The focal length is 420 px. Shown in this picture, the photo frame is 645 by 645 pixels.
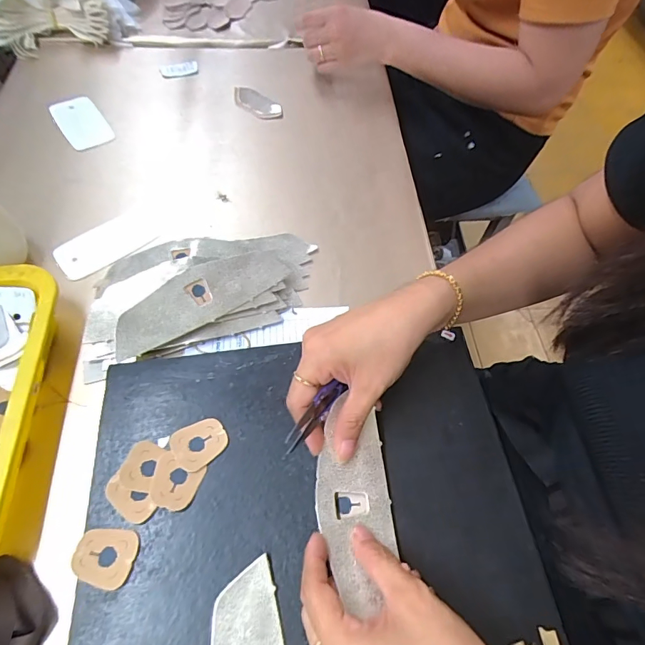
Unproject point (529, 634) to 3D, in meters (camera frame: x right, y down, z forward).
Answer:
(0.131, 0.197, 0.266)

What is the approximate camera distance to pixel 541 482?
325mm

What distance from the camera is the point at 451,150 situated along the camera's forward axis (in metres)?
0.668

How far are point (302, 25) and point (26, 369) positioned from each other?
0.519 m

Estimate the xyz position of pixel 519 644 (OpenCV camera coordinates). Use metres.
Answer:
(0.123, 0.201, 0.264)

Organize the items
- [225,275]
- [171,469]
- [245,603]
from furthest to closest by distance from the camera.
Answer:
[225,275] → [171,469] → [245,603]

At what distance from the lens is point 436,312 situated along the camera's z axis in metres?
0.294

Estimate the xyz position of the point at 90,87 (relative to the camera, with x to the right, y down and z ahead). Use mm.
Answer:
(-313, -318, 571)

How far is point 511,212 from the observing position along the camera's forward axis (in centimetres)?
79.7

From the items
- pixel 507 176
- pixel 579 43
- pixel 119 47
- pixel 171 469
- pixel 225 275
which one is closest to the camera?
pixel 171 469

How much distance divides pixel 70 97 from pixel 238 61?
234 millimetres

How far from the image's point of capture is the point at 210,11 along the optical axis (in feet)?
2.198

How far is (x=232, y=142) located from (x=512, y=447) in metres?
0.467

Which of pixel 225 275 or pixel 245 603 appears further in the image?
pixel 225 275

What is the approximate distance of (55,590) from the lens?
289 mm

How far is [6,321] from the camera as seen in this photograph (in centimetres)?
36.4

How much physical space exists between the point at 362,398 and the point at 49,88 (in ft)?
1.934

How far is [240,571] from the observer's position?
27.5 cm

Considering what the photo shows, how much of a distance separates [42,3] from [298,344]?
2.142 feet

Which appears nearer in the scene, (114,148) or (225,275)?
(225,275)

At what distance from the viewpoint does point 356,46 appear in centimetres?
55.4

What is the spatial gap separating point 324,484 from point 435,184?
56.4cm

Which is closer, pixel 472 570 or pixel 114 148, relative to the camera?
pixel 472 570
